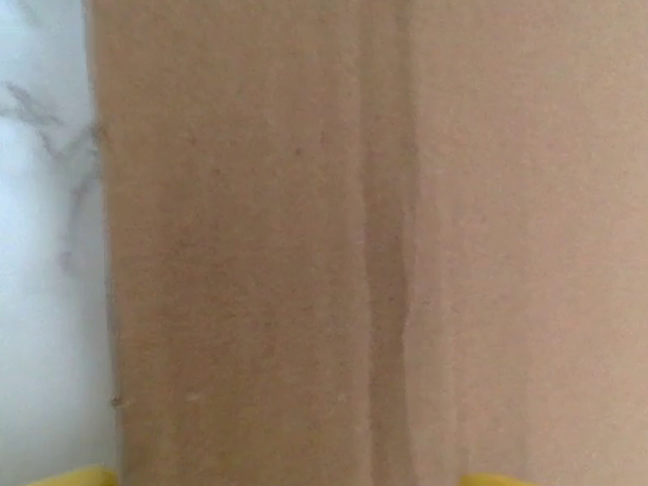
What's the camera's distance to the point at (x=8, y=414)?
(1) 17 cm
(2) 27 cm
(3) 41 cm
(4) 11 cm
4
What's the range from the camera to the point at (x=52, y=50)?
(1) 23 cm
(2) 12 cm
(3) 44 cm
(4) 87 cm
2
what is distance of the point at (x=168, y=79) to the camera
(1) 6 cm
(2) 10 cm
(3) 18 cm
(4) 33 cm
2
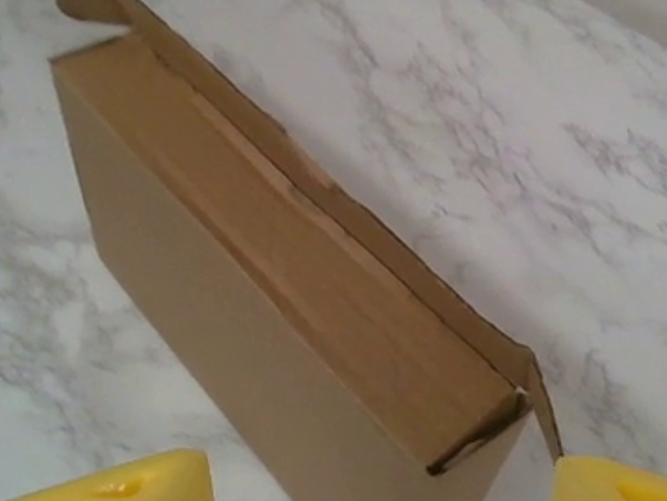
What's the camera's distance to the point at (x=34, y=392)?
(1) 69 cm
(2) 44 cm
2
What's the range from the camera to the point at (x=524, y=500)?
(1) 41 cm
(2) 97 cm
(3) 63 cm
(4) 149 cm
1
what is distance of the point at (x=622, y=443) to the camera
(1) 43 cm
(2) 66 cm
1
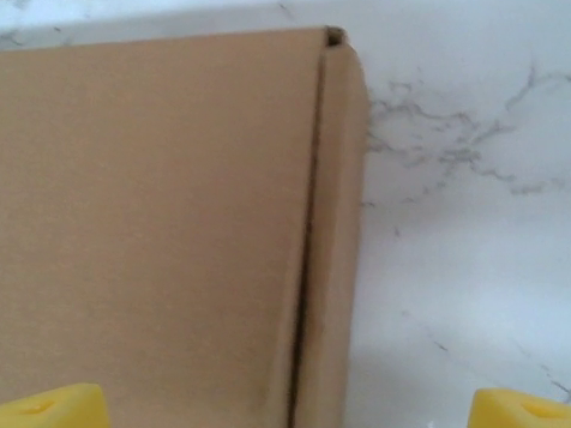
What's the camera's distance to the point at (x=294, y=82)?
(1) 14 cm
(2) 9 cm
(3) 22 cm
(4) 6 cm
1
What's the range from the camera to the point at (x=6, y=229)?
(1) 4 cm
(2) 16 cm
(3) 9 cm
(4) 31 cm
2
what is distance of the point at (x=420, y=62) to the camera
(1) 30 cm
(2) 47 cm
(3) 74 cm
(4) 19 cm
4
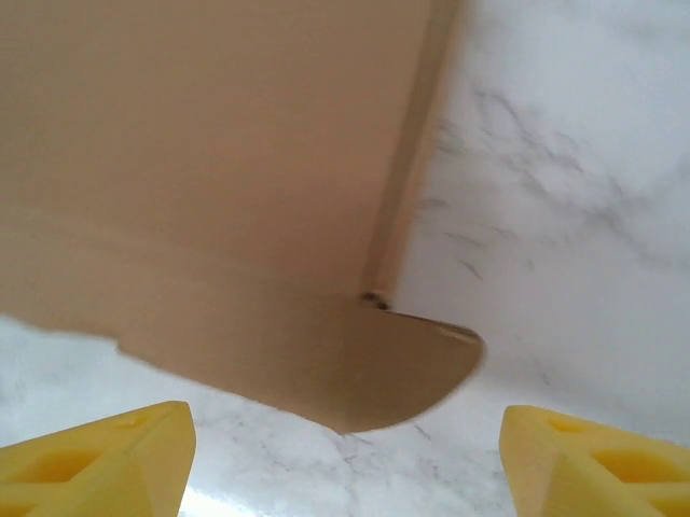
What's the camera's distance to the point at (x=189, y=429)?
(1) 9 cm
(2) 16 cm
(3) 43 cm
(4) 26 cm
1
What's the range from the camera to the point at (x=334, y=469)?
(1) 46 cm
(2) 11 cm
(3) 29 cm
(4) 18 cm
4
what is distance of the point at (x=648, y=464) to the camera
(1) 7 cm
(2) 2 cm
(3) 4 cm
1
